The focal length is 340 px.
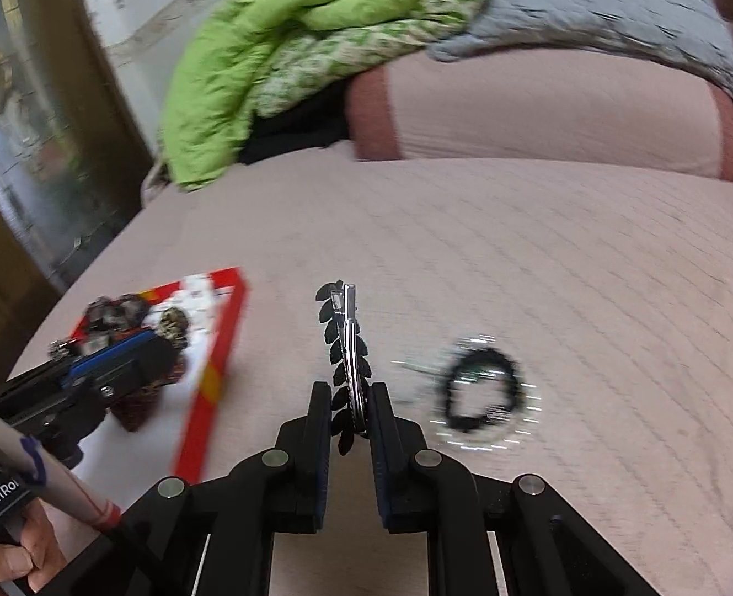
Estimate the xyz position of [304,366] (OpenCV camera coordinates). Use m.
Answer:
(-0.048, 0.053, 0.257)

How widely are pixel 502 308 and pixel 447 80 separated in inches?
15.98

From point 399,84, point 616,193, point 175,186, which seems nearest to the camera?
point 616,193

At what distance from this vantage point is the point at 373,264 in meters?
0.331

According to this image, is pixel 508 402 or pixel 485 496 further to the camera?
pixel 508 402

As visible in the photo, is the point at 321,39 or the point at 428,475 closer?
the point at 428,475

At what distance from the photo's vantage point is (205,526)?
0.196 ft

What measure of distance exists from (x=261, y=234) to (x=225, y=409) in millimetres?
261

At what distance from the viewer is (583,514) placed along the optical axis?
13.1 centimetres

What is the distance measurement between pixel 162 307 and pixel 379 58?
513 mm

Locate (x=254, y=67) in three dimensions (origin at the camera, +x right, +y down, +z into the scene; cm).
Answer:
(-22.2, -47.9, 55.4)

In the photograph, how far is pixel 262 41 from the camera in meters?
0.530

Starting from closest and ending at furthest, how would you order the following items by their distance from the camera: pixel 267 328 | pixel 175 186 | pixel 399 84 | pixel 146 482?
1. pixel 146 482
2. pixel 267 328
3. pixel 399 84
4. pixel 175 186

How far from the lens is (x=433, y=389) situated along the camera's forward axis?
22.0 cm

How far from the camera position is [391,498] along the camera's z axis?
6.8 cm

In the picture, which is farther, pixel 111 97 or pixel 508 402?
pixel 111 97

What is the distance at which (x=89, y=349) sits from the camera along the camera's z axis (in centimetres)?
27.2

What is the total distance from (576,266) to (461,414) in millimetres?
179

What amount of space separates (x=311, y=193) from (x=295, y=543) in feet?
1.488

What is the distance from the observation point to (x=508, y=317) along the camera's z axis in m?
0.249

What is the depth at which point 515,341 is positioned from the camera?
23.1 centimetres

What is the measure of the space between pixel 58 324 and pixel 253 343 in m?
0.477

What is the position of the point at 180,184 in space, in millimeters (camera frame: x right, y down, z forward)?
(-398, -248, 624)
